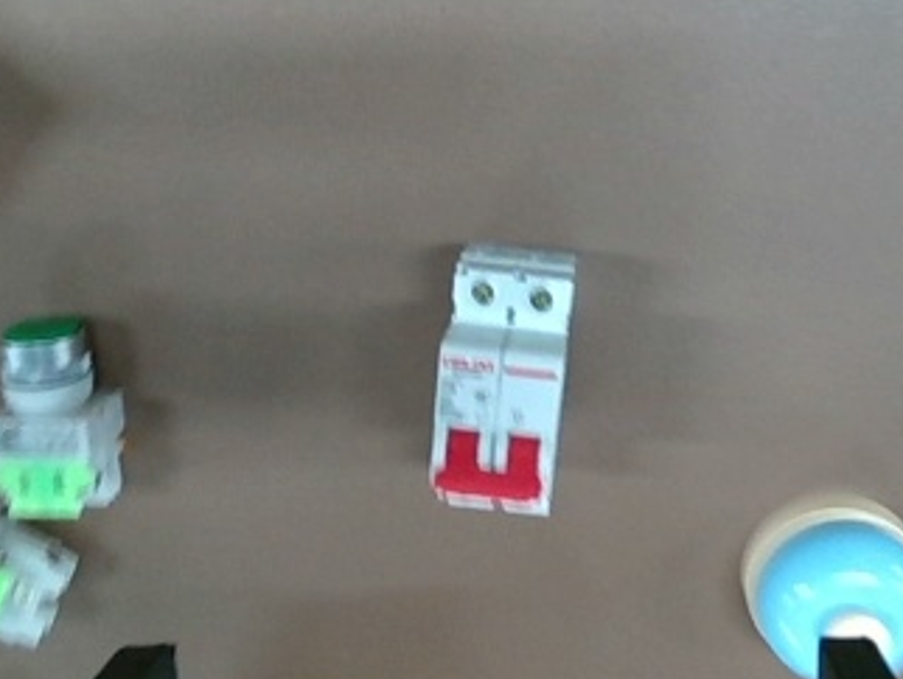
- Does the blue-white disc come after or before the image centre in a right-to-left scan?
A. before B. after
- A. before
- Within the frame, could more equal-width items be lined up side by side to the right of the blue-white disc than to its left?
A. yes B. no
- B. no
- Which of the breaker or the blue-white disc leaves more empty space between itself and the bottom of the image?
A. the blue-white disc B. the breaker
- B. the breaker
